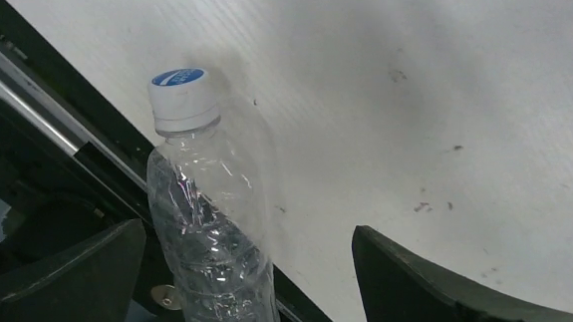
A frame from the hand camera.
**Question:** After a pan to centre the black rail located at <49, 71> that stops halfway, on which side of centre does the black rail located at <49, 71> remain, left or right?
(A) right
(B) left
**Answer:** (B)

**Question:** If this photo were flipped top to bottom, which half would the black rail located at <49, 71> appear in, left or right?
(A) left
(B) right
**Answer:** (A)

